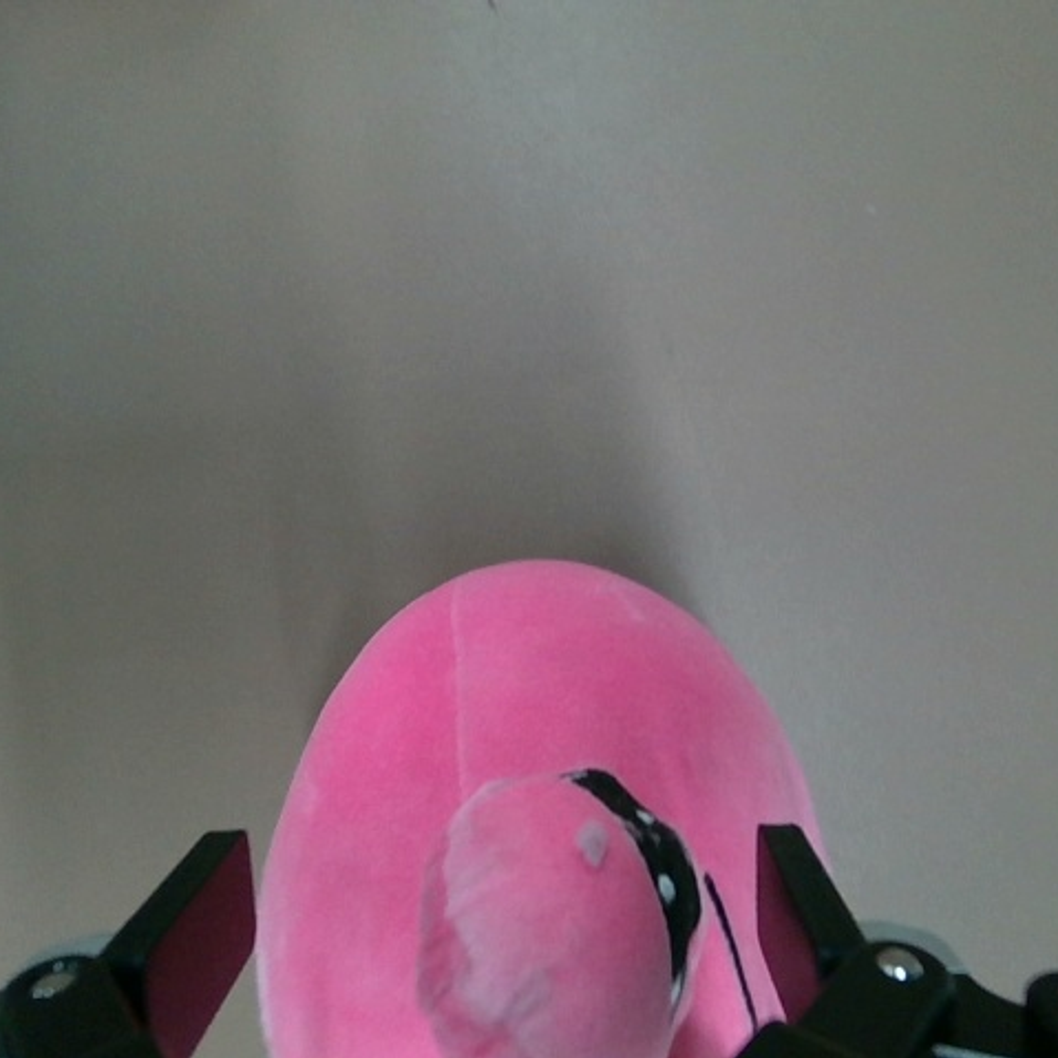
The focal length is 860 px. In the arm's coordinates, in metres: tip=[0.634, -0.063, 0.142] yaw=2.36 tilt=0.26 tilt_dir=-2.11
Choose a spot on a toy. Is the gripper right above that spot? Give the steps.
Toy: at (464, 906)
Where the gripper would land: (514, 828)
Error right in the picture ≈ -0.009 m
Error up in the picture ≈ -0.013 m
Picture right, in the arm's axes = (cos(yaw), sin(yaw)) = (cos(2.36), sin(2.36)) = (-0.710, 0.704)
Picture up, in the arm's axes = (-sin(yaw), cos(yaw)) = (-0.704, -0.710)
Move = error right · picture right + error up · picture up = -0.009 · (-0.710, 0.704) + (-0.013) · (-0.704, -0.710) = (0.016, 0.003) m
Goal = tip + move = (0.634, -0.063) + (0.016, 0.003) = (0.650, -0.060) m
Distance to move = √(0.016² + 0.003²) = 0.016 m
Lined up (within 0.02 m)? 0.016 < 0.02, so yes
